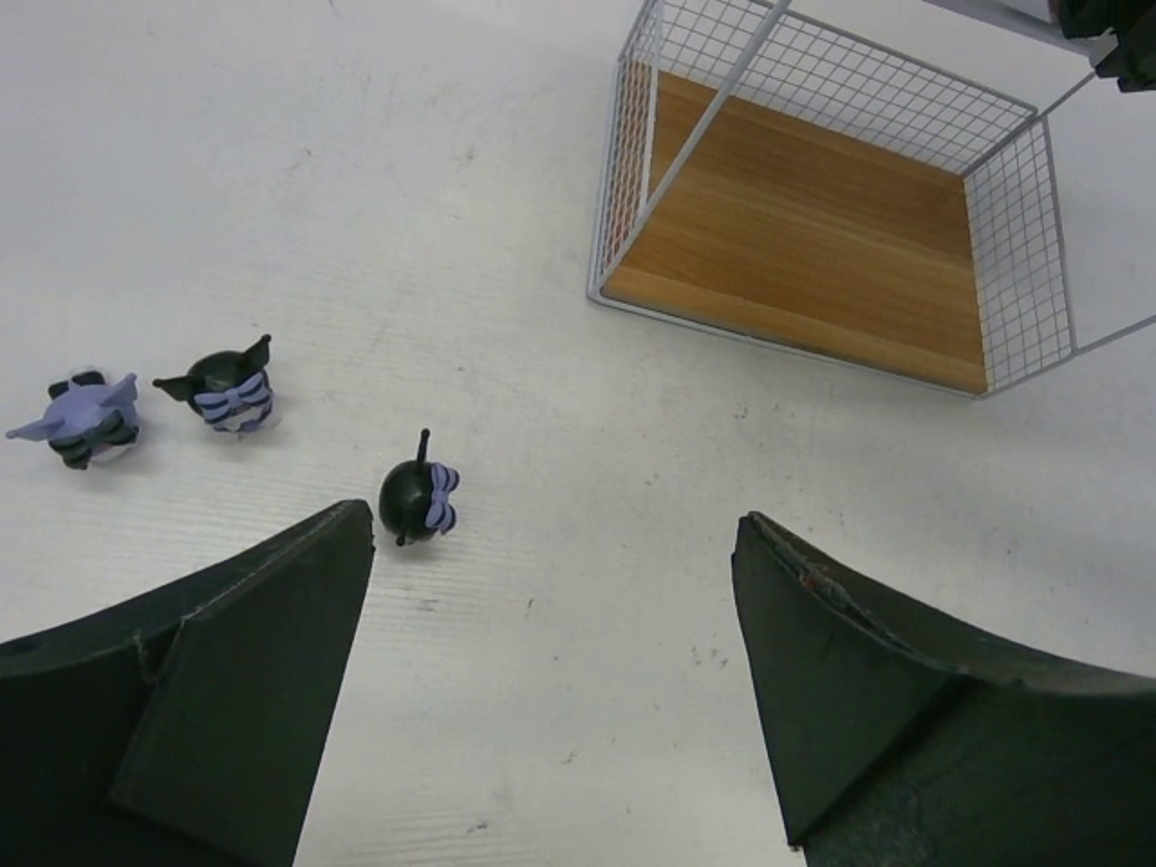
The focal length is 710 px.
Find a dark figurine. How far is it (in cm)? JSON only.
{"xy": [416, 506], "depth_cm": 31.7}
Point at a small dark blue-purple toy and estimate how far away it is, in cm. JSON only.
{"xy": [91, 425], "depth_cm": 30.0}
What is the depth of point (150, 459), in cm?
33.6
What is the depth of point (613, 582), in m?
0.39
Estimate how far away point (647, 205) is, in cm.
36.1
